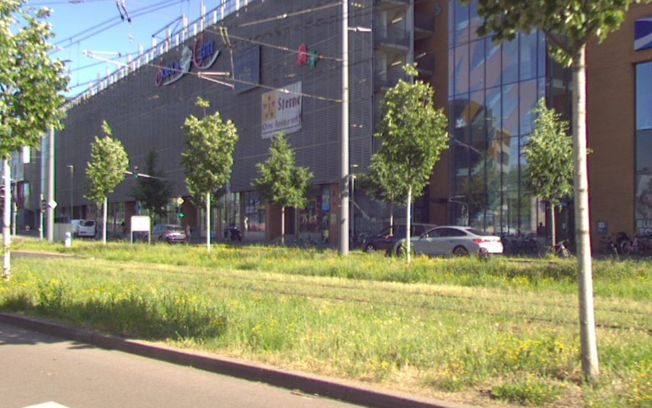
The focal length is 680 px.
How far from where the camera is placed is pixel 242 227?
218 feet

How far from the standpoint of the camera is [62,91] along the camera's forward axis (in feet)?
44.4

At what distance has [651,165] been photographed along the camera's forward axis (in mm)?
37303

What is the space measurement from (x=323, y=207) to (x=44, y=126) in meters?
41.2

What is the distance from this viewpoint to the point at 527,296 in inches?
603

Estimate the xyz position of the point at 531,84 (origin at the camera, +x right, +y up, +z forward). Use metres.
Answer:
(11.99, 6.71, 39.67)

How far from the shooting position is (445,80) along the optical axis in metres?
50.5

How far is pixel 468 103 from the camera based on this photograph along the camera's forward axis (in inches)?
1711

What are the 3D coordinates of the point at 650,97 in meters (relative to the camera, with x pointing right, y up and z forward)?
(17.80, 5.65, 37.16)

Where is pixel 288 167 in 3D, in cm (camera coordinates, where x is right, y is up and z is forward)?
(-236, 230, 4431)

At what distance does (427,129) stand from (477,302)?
30.6 feet

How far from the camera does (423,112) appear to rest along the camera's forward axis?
2180 centimetres

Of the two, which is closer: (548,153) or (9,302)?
(9,302)

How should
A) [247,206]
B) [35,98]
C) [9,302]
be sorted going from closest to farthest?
[9,302] < [35,98] < [247,206]

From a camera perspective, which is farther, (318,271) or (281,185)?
(281,185)

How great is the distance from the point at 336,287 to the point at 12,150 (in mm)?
8062

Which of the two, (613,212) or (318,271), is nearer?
(318,271)

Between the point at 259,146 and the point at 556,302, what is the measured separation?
51.6 metres

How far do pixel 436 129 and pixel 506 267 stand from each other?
555 centimetres

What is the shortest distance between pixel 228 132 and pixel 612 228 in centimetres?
2289

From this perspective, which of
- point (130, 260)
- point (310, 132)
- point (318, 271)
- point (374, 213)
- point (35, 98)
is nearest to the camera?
point (35, 98)

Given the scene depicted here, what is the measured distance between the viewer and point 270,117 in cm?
6073

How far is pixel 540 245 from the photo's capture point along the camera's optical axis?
3814 cm
